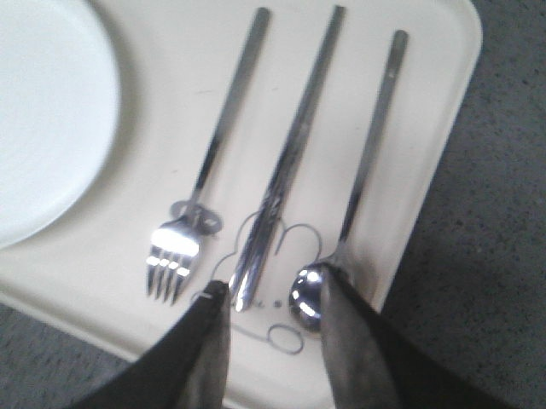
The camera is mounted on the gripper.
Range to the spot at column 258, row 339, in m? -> roughly 0.235 meters
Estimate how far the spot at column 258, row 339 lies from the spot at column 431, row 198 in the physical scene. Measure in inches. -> roughly 5.0 inches
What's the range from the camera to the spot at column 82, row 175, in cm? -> roughly 24.1 centimeters
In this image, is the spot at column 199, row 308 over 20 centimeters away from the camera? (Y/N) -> N
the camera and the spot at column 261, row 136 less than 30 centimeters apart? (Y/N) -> Y
